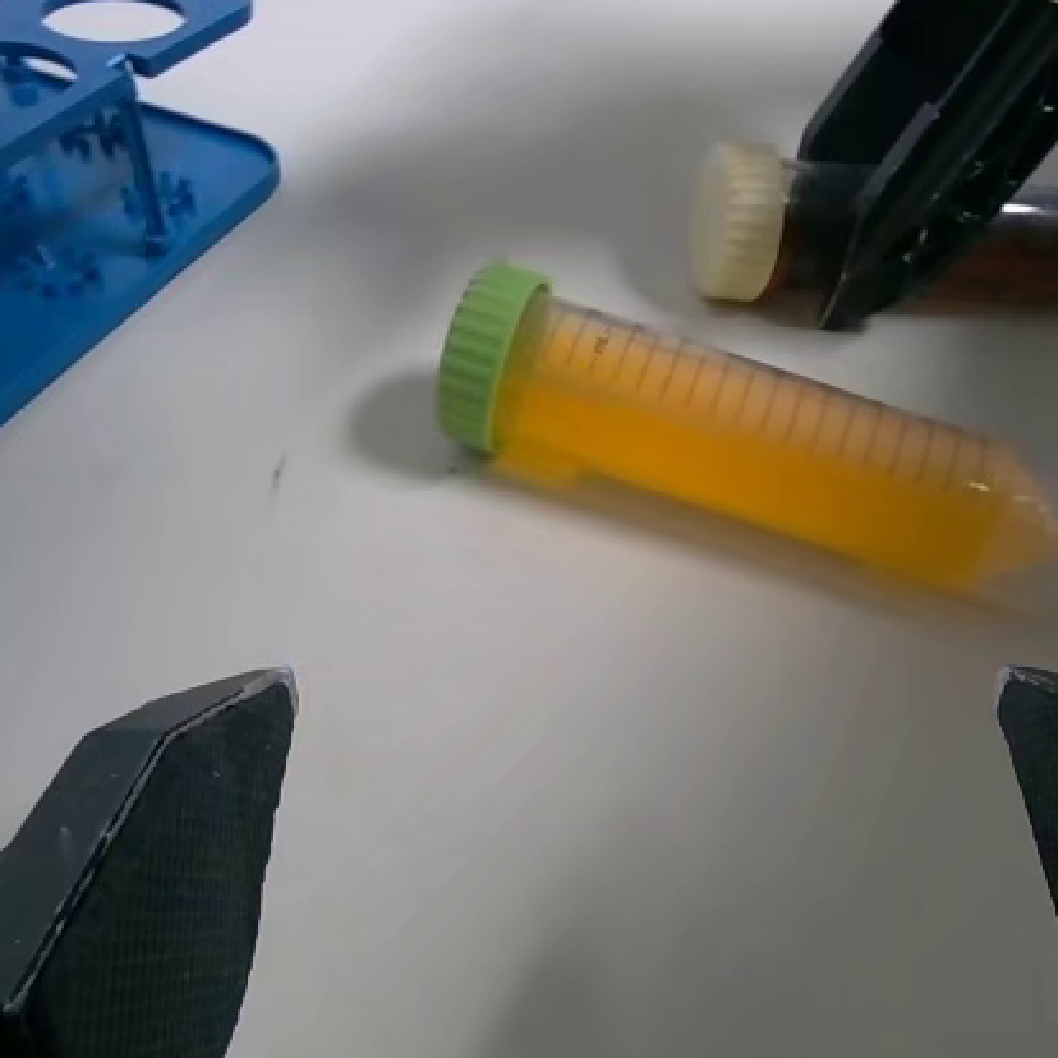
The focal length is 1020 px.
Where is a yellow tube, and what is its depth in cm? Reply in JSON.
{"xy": [563, 389], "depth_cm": 18.1}
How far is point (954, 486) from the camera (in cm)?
17.1
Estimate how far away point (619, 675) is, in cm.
16.4
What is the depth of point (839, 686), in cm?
16.7
